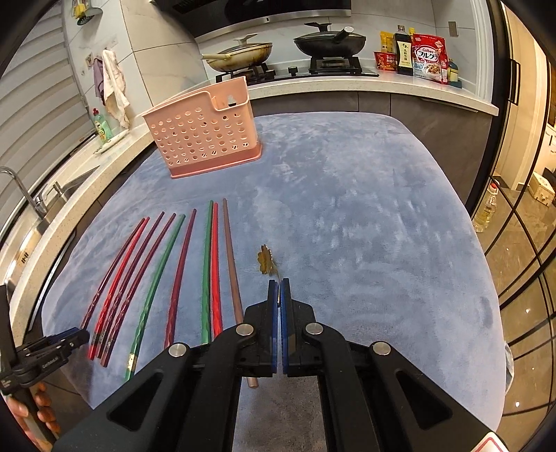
Which one is farther, camera-wise: pixel (373, 223) or pixel (251, 166)?
pixel (251, 166)

What's the camera depth reading for pixel (201, 110) (inches)? Leave out the unit.
11.0

Let me know the depth of pixel (313, 271). Report lengths in inches. Leave out the unit.
7.8

Depth to pixel (429, 215), please. Report lengths in inches. Leave out the unit.
8.5

Is the camera more than 17 inches away from pixel (178, 266)? (yes/no)
no

In this picture, how far from the camera is pixel (172, 192) (inches)? Leave out the unit.
13.5

